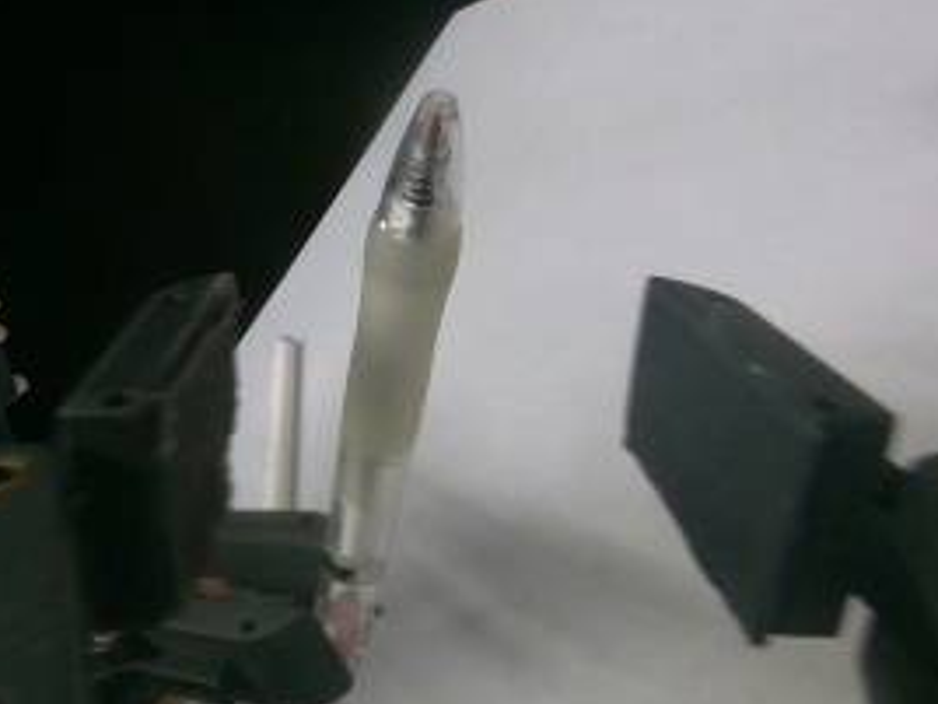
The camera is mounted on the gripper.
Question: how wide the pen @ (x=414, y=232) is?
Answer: 11 mm

